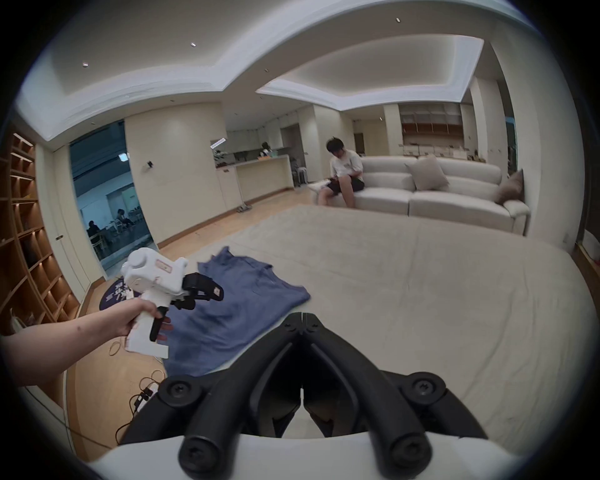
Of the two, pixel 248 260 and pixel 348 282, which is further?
pixel 248 260

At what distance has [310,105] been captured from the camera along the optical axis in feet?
13.551

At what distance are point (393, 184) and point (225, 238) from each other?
2110mm

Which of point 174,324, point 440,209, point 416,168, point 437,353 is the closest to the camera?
point 437,353

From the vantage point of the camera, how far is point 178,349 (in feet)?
1.017

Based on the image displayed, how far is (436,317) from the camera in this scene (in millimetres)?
299

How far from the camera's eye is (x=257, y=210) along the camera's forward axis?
3.422 meters

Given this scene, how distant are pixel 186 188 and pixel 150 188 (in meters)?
0.651

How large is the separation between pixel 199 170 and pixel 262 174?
5.508 feet

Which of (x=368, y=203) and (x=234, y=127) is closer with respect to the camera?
(x=368, y=203)

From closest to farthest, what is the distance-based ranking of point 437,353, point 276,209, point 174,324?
1. point 437,353
2. point 174,324
3. point 276,209

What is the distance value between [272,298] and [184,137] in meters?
3.304

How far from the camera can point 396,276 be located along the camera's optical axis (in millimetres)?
459

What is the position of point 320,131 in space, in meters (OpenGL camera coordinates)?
(0.615, 3.167, -4.544)

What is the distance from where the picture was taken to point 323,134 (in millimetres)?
4658

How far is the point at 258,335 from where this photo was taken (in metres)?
0.366

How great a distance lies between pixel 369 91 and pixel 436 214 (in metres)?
4.638

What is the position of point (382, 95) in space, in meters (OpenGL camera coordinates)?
(2.479, 4.305, -3.748)

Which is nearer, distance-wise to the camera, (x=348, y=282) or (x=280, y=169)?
(x=348, y=282)

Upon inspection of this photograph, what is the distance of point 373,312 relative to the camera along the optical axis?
0.368m

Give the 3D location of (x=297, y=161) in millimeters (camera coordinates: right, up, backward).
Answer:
(-78, 2661, -5616)

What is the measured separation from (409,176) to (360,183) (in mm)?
653

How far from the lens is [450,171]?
1.525m
